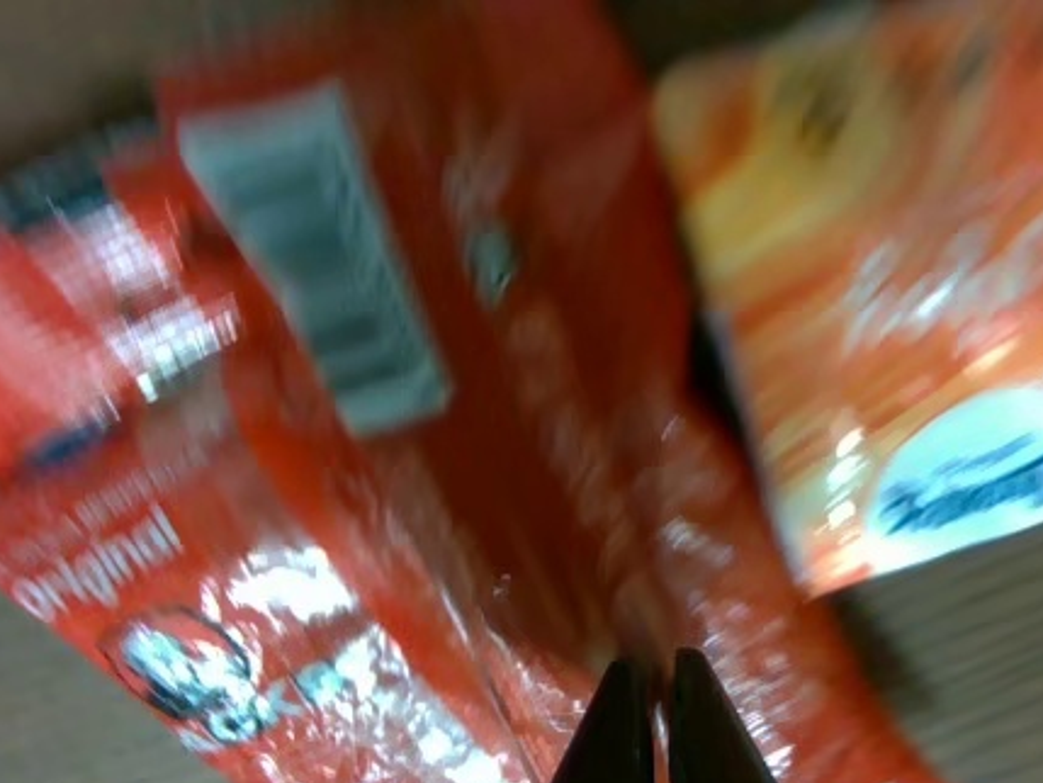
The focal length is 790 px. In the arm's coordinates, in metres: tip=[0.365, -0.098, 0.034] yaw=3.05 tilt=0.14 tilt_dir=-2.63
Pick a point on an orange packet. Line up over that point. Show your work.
Orange packet: pixel (893, 149)
Where the gripper would land: (625, 645)
Gap right in the image ≈ 0.030 m
Gap up in the image ≈ 0.065 m
Image right, in the arm's axes = (cos(yaw), sin(yaw)) = (cos(3.05), sin(3.05)) = (-0.996, 0.091)
Image up, in the arm's axes = (-sin(yaw), cos(yaw)) = (-0.091, -0.996)
Move = gap right * image right + gap up * image up = 0.030 * (-0.996, 0.091) + 0.065 * (-0.091, -0.996) = (-0.036, -0.062) m
New position = tip + move = (0.365, -0.098) + (-0.036, -0.062) = (0.329, -0.160) m
Length of the move = sqrt((-0.036)^2 + (-0.062)^2) = 0.072 m
Already lined up (within 0.02 m)? 0.072 >= 0.02, so no
